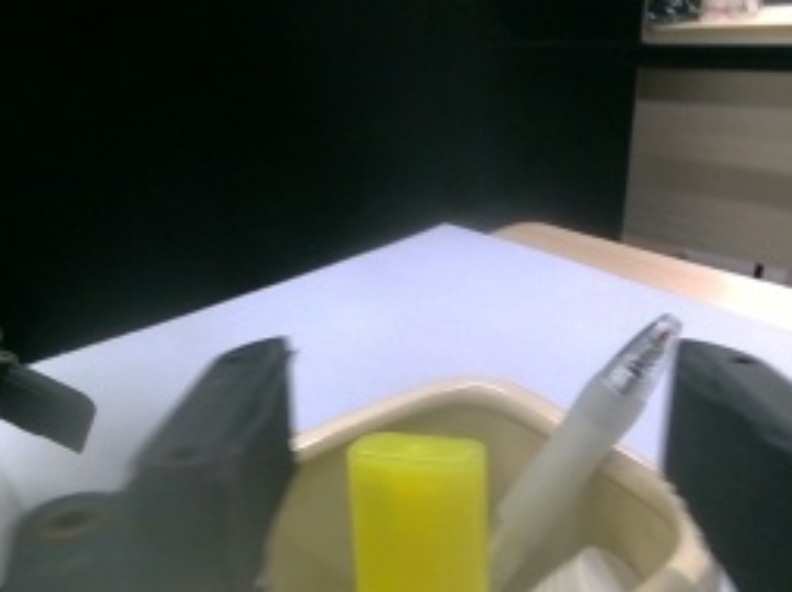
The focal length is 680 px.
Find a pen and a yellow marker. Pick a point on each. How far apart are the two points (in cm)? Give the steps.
Pen: pixel (605, 411), depth ~ 12.8 cm
Yellow marker: pixel (417, 474), depth ~ 11.6 cm
Difference across the image ~ 3.7 cm
Depth difference = 12.8 - 11.6 = 1.2 cm
Distance = sqrt(difference across the image**2 + depth difference**2) = sqrt(3.7**2 + 1.2**2) = 3.9 cm
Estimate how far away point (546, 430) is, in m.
0.15
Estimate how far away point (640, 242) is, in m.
1.73
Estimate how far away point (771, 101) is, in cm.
136.5
